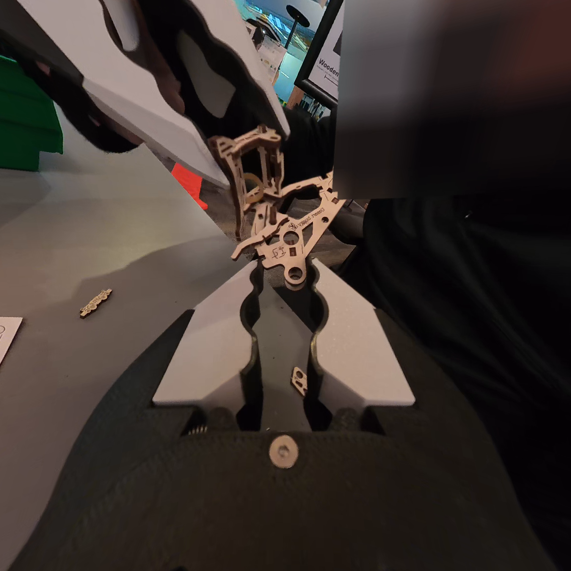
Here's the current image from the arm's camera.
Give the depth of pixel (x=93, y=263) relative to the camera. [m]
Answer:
0.217 meters
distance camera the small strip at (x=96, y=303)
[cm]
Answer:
18.8 centimeters
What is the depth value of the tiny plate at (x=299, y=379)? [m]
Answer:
0.232 meters
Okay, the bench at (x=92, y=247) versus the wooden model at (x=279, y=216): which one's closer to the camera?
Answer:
The wooden model
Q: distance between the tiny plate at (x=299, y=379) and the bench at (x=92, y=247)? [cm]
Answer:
23.6 centimeters
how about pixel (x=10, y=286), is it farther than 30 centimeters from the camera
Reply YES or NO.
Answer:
NO
